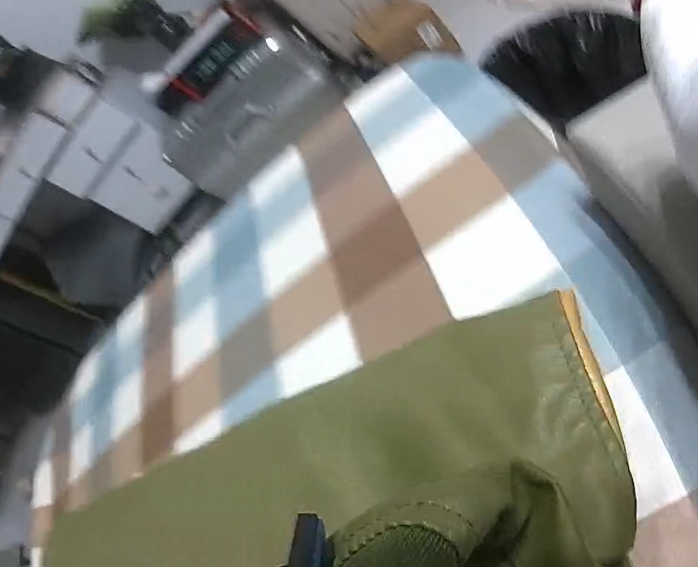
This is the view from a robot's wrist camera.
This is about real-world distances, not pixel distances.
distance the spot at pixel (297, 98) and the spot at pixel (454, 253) 40.4in
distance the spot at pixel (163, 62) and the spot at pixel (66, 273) 34.2in
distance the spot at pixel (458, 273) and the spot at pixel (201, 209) 56.7in
